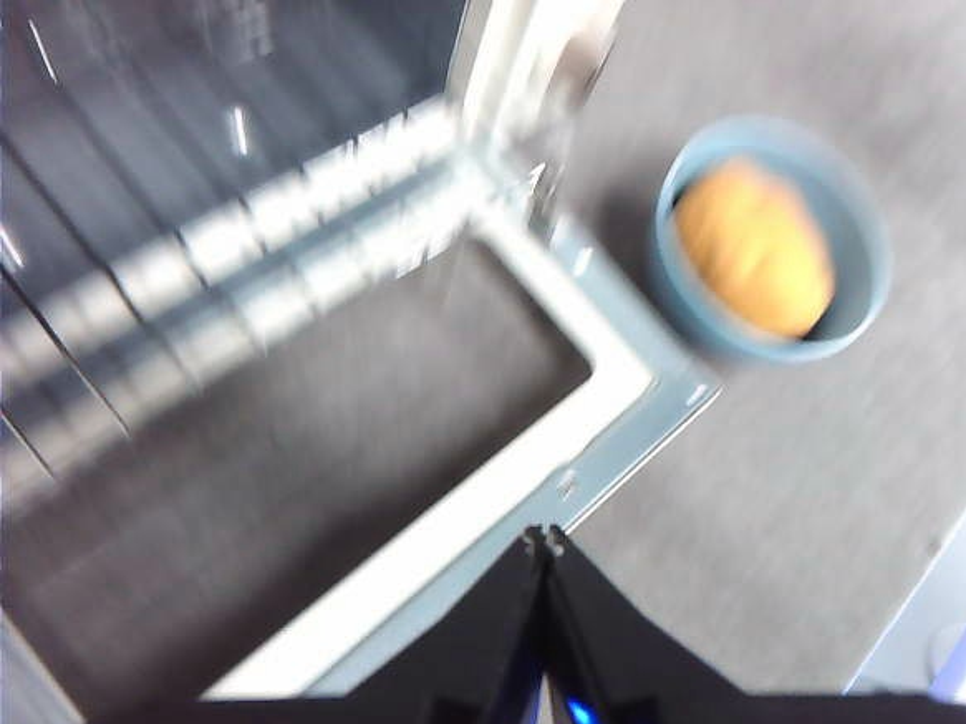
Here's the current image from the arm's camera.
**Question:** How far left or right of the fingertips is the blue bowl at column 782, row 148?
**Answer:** 12.5 centimetres right

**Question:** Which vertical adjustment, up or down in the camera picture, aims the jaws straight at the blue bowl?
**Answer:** Up

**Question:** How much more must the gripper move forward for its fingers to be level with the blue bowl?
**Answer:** 31.1 centimetres

